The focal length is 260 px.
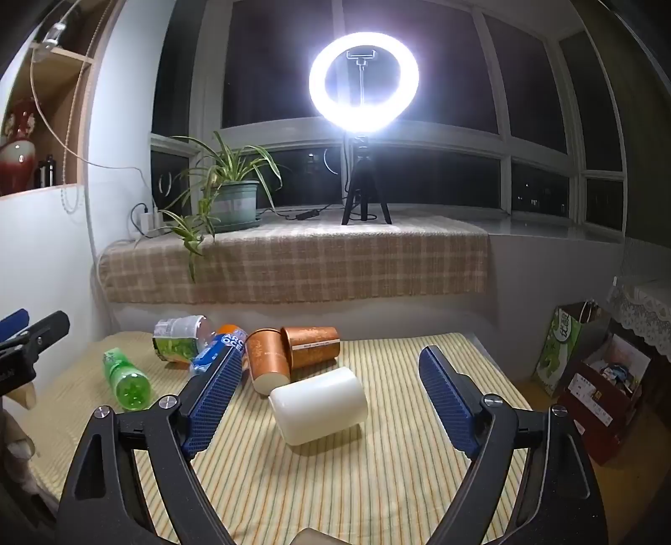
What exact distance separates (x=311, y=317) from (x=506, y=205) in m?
1.288

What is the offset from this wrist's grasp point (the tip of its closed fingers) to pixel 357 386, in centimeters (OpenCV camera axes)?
(2.8, 7.8, 12.7)

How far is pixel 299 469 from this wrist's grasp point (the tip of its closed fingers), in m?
0.187

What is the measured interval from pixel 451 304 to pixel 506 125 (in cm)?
125.9

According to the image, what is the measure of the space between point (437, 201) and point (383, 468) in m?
1.232

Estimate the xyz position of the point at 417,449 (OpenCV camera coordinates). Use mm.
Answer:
(97, 190, 229)

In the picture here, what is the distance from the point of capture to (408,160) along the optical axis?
111.7 cm

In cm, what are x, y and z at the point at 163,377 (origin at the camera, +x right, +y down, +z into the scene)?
(-27.8, 16.6, 34.1)

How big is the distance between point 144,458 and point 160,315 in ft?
1.251

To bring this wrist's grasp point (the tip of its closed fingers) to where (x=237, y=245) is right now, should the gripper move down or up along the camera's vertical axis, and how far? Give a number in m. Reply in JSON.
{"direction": "up", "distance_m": 0.097}

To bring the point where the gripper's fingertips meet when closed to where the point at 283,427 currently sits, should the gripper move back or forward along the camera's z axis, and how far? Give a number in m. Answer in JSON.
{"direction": "forward", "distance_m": 0.095}

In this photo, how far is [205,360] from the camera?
302 mm

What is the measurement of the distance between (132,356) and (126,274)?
0.204 meters

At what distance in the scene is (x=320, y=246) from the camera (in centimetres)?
45.4

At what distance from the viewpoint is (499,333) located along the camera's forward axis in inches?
20.64

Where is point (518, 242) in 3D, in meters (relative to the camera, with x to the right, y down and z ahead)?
(0.408, -0.078, 0.447)

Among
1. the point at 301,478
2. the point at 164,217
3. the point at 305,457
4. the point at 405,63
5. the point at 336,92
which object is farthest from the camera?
the point at 336,92

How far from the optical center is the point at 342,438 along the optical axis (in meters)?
0.256

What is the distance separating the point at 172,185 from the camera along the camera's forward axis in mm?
903

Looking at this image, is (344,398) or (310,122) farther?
(310,122)

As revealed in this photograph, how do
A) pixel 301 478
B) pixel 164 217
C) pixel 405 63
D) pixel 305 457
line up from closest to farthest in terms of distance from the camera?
pixel 301 478 < pixel 305 457 < pixel 405 63 < pixel 164 217

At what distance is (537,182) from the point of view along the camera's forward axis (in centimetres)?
108.7

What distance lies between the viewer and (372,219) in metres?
0.610

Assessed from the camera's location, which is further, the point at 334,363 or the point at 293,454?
the point at 334,363

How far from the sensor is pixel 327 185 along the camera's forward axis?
1156mm

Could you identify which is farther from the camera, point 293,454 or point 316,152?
point 316,152

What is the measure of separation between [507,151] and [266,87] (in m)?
1.301
